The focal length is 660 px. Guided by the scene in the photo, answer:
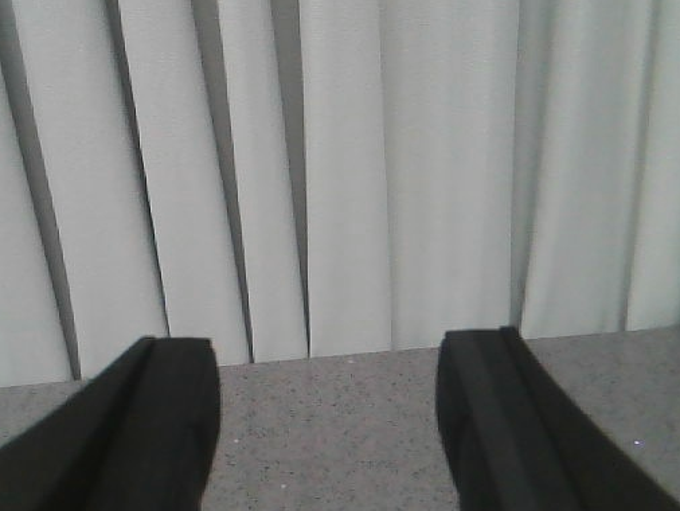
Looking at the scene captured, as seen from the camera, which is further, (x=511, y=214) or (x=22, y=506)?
(x=511, y=214)

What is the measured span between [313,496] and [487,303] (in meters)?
0.294

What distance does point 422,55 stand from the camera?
2.122 ft

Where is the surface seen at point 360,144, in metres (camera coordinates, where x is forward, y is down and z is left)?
(0.642, -0.108, -0.020)

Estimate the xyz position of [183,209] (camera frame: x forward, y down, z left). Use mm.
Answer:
(638, -45, 151)

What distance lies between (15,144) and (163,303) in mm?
208

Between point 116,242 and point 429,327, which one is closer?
point 116,242

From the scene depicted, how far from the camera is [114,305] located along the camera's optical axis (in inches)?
26.55

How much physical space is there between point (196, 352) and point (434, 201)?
0.613m

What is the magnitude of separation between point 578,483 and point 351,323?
64.7cm

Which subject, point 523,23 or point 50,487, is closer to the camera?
point 50,487

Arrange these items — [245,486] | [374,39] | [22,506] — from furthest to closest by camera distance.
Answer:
1. [374,39]
2. [245,486]
3. [22,506]

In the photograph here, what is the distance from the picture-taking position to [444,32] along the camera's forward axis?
63.2cm

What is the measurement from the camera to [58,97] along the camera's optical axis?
0.591 meters

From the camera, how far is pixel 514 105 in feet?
2.173

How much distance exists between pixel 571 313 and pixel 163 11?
20.87 inches

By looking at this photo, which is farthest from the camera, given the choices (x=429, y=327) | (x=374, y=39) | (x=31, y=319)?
(x=429, y=327)

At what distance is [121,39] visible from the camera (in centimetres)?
58.6

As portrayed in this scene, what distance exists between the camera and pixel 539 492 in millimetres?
76

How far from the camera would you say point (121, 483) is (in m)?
0.077

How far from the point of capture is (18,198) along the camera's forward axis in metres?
0.630

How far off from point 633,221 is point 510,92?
0.214 m

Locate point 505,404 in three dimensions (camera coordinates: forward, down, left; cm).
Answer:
(9.1, 2.0, -2.2)
